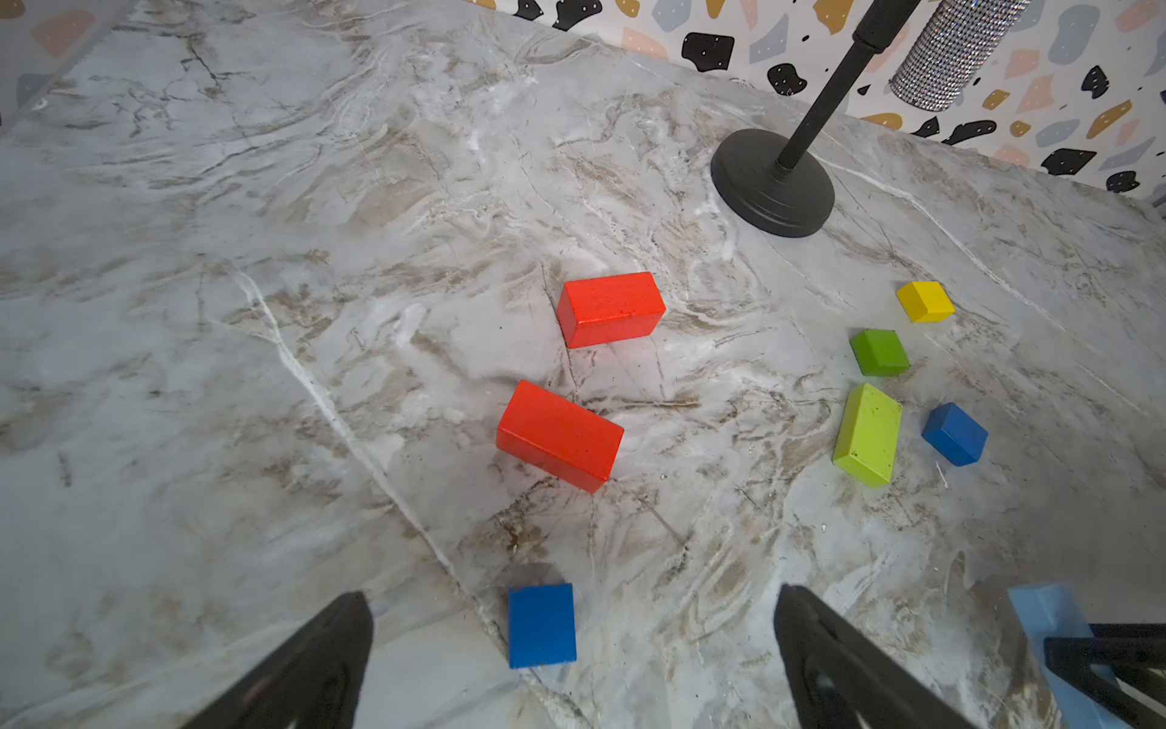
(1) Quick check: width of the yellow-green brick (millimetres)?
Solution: 37 millimeters
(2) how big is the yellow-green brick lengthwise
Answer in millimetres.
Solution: Roughly 63 millimeters.
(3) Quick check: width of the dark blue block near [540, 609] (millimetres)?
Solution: I'd say 29 millimeters.
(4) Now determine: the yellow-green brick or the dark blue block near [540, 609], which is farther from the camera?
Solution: Probably the yellow-green brick.
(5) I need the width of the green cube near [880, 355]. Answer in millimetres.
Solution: Roughly 34 millimeters.
